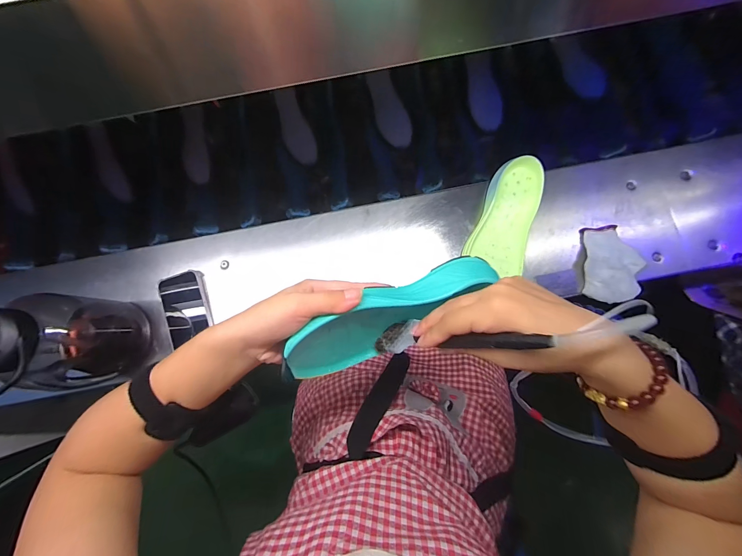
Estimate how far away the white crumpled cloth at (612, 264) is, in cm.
55.6
